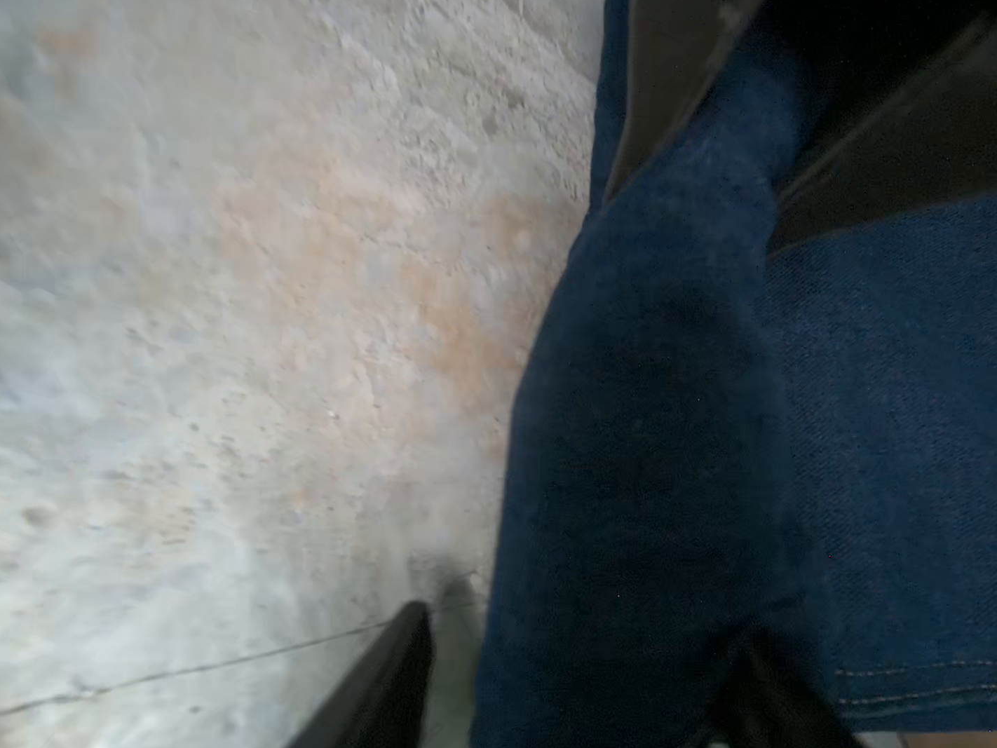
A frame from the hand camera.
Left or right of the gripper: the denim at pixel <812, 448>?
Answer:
right
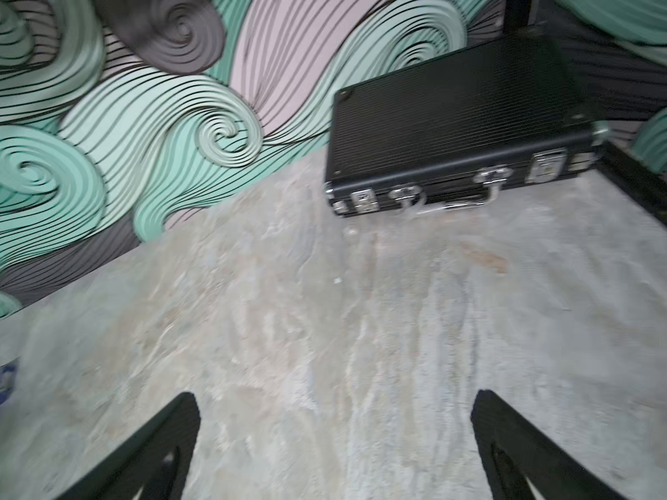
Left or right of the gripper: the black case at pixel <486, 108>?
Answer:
right
